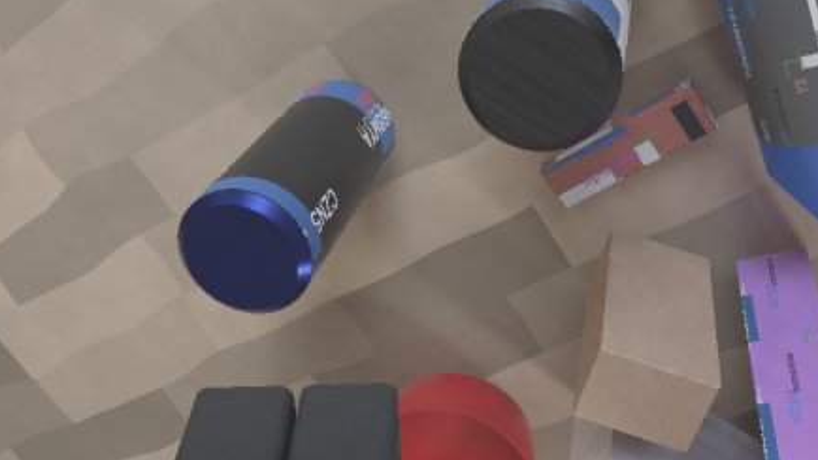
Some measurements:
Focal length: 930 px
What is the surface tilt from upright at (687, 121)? About 90°
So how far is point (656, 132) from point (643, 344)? About 4.0 inches
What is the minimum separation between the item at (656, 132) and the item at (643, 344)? About 0.9 inches
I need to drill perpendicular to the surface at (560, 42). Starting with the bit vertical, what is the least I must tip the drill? About 0°
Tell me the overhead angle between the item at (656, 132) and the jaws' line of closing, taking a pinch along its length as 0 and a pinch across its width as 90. About 35°
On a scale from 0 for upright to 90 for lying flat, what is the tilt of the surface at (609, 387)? About 90°
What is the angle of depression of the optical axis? About 59°
